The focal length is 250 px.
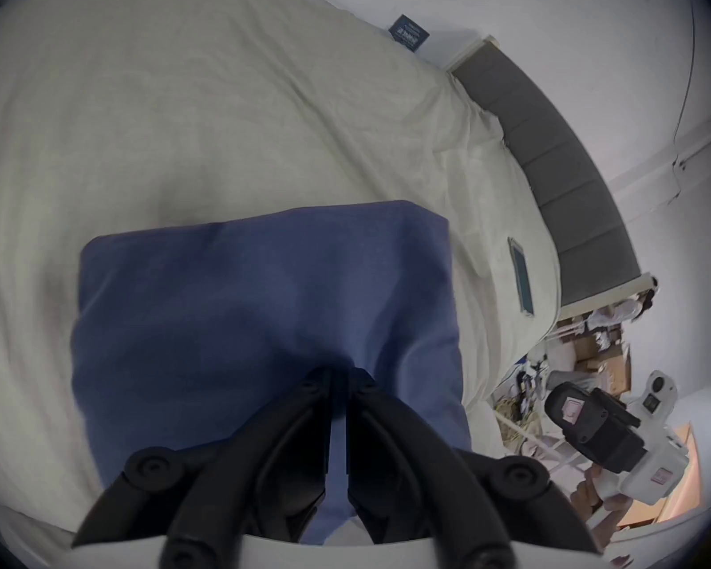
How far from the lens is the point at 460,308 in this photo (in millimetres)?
271

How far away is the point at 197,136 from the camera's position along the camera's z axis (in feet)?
0.46

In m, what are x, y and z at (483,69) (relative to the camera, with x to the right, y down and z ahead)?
(0.563, -0.894, 0.714)

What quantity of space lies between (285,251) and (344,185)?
0.11m

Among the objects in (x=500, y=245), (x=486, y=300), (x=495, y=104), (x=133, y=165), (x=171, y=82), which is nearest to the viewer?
(x=133, y=165)

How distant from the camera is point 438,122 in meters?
0.42

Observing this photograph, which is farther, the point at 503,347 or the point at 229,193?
the point at 503,347

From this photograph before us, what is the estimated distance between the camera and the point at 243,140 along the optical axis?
162mm

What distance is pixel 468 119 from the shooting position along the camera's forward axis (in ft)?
1.85

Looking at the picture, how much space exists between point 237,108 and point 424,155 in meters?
0.26

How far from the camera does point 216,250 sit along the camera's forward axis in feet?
0.40

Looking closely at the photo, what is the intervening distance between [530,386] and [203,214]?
207.1 cm

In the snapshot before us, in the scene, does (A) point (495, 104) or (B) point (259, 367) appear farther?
(A) point (495, 104)

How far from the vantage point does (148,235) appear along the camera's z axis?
0.10 metres

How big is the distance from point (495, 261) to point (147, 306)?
1.457 ft

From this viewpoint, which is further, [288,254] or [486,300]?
[486,300]

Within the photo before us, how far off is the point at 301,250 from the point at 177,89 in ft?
0.60

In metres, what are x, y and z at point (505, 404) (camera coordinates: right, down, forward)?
(0.906, 0.736, 1.248)

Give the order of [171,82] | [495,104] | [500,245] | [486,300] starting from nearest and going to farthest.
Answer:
[171,82]
[486,300]
[500,245]
[495,104]

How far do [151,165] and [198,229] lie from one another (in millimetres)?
64

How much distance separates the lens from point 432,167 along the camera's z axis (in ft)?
1.07

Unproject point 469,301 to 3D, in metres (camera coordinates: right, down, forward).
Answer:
(0.138, 0.022, 0.287)

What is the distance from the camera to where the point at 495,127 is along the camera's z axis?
2.215 ft
